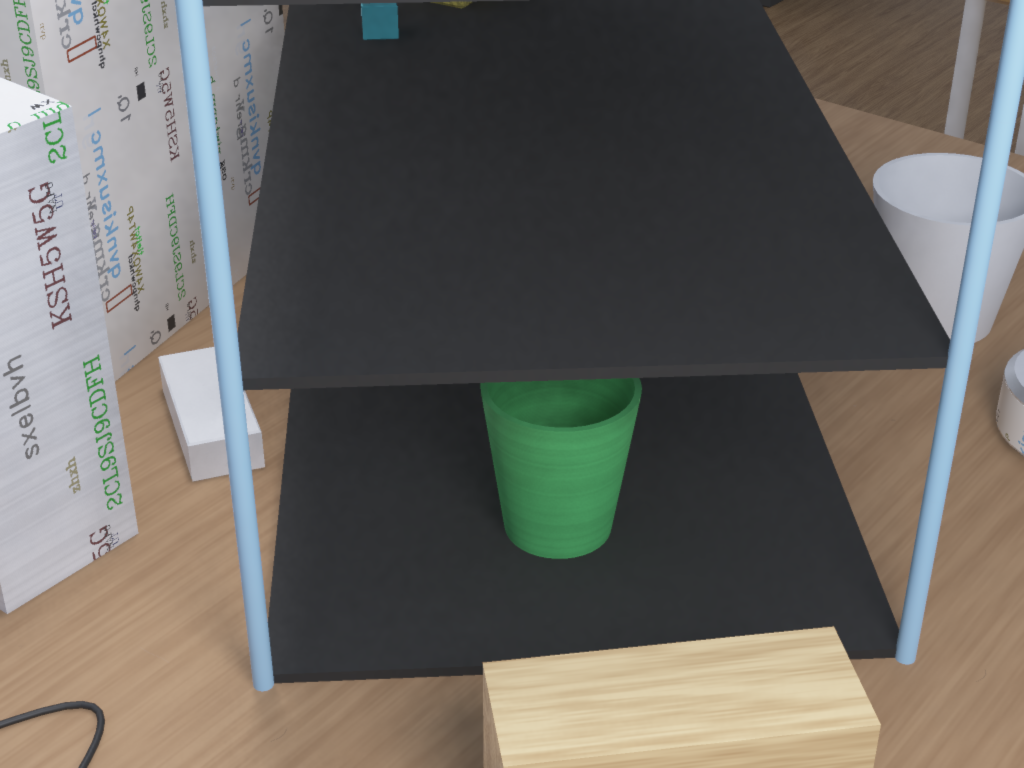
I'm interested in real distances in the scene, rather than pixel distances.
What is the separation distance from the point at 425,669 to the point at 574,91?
0.31 meters

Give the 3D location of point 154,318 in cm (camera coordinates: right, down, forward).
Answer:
(-19.4, -3.6, 87.3)

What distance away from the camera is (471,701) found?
0.65 metres

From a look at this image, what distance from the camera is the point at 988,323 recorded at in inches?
34.90

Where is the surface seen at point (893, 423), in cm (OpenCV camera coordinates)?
(19.6, 2.0, 82.2)

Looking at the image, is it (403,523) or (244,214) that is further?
(244,214)

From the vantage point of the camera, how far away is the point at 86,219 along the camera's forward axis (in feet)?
2.15

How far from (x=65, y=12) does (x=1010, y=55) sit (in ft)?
1.43

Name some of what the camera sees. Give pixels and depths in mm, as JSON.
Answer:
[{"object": "block", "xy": [379, 21], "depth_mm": 859}]

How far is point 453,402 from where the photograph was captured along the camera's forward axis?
32.62 inches

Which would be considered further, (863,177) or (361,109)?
(863,177)

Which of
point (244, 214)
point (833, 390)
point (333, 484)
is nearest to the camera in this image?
point (333, 484)

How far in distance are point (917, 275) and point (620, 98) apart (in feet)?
0.64

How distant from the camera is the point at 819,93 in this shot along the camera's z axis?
303.3cm

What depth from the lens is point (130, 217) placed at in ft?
2.73

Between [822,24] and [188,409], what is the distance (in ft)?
9.13

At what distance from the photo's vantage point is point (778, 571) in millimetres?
715

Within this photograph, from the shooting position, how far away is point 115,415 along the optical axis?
705 mm
